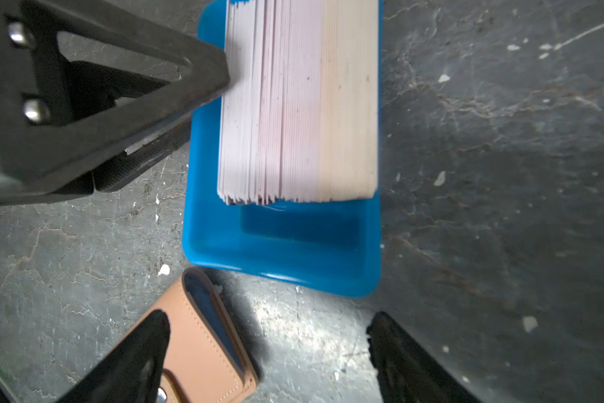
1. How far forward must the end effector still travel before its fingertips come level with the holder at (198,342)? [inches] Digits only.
1.2
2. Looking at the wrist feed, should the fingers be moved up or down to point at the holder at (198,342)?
down
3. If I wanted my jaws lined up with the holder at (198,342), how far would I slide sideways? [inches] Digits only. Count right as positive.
-1.8
